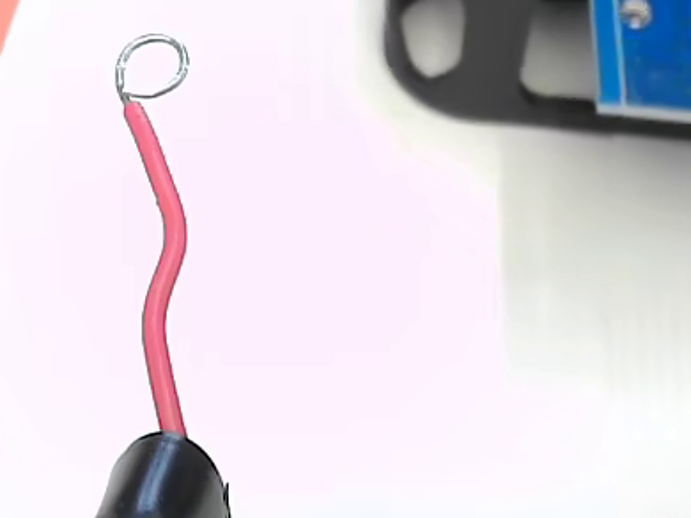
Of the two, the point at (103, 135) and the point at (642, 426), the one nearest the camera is the point at (642, 426).
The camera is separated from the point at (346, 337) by 12 inches.
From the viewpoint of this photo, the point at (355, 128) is 13 inches away.
